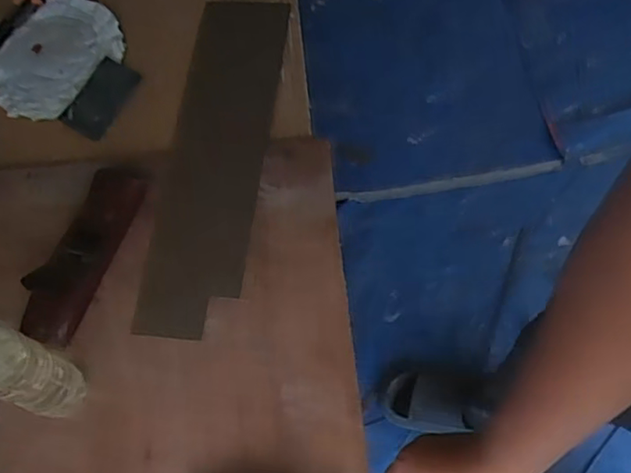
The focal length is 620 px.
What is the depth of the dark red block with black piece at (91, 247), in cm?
62.4
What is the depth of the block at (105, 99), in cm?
71.5
